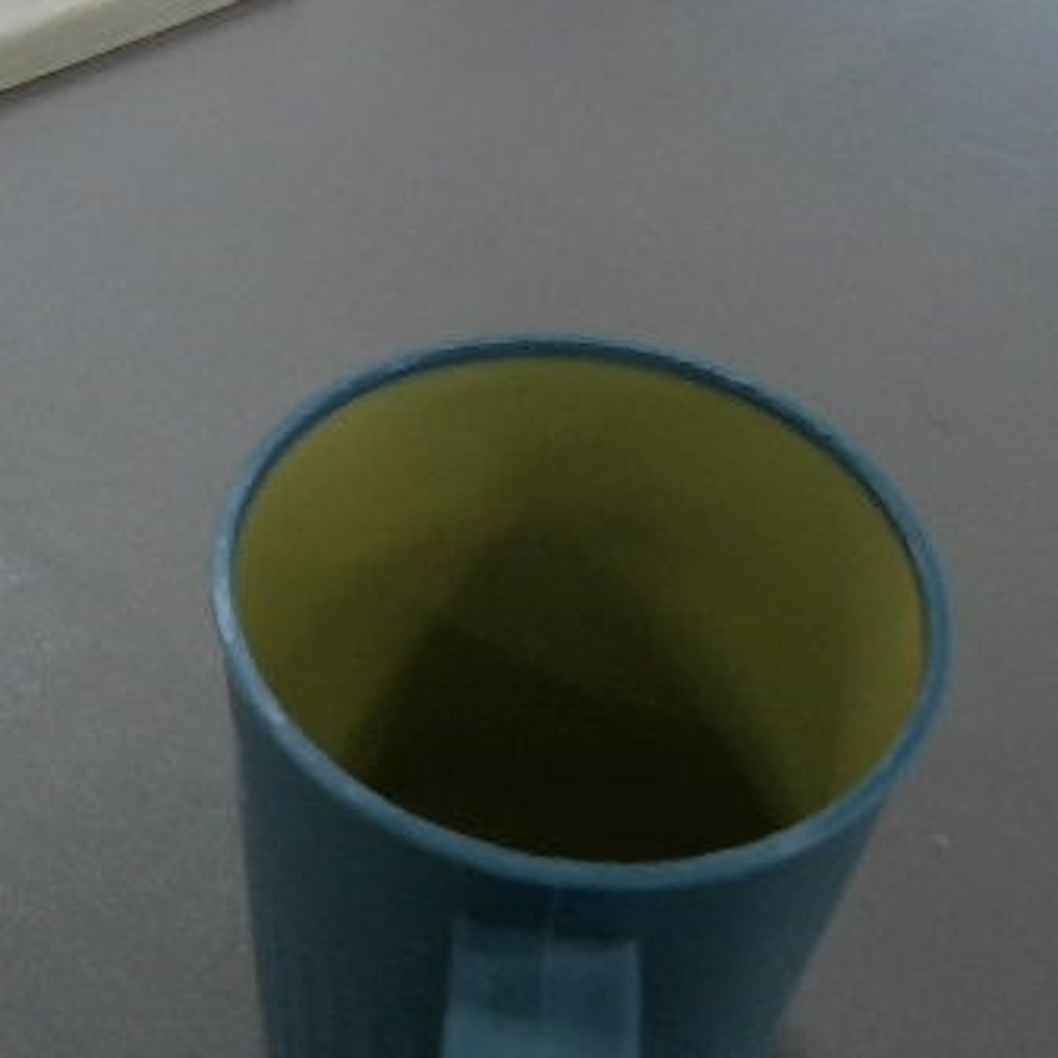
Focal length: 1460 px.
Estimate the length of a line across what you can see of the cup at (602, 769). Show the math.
Actual span ≈ 7.2 cm
Endpoints: (244, 811), (923, 732)
Span in pixels = sqrt((923 - 244)^2 + (811 - 732)^2) = 684 px
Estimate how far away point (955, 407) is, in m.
0.34
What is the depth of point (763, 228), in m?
0.39
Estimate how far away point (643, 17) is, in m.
0.48
